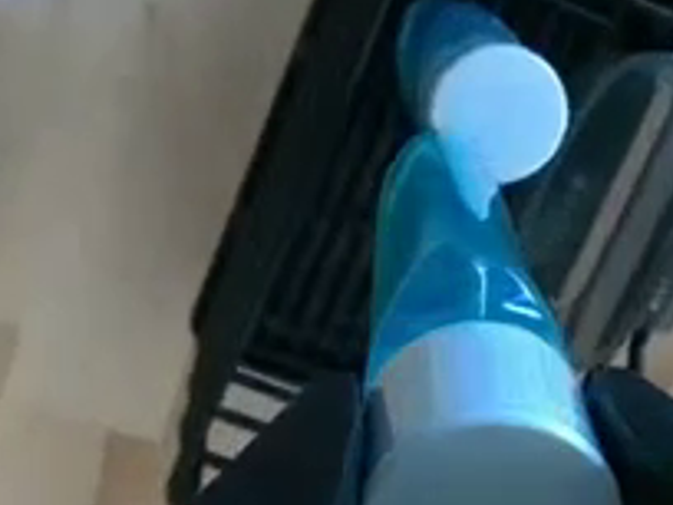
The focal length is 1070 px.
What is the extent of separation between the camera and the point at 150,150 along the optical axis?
0.928 feet

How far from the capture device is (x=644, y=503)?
0.084 metres

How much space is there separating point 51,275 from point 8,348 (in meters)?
0.025

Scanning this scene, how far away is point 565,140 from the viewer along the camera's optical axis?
19.4 centimetres

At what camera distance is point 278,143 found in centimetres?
27.9

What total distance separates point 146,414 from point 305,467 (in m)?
0.232

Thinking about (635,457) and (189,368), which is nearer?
(635,457)

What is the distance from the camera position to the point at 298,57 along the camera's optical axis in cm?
27.6

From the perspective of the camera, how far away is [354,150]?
0.905ft

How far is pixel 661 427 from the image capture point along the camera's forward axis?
0.090m

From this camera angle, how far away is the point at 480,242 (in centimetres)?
13.1

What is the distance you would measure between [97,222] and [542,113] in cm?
14.8

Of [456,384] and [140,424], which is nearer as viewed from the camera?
[456,384]

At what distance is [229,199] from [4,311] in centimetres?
6.8

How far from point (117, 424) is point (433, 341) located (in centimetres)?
21.8

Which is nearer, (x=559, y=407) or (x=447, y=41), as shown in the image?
(x=559, y=407)

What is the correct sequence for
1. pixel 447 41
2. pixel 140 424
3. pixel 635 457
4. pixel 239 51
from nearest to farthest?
1. pixel 635 457
2. pixel 447 41
3. pixel 239 51
4. pixel 140 424

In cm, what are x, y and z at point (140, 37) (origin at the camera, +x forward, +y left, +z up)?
(27.4, 4.9, 5.4)

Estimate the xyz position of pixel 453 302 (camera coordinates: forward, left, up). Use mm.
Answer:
(113, -12, -5)

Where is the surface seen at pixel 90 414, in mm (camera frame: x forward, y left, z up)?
(305, 68, -45)

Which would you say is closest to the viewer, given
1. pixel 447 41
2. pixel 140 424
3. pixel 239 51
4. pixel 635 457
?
pixel 635 457

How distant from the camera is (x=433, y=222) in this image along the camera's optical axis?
0.141m
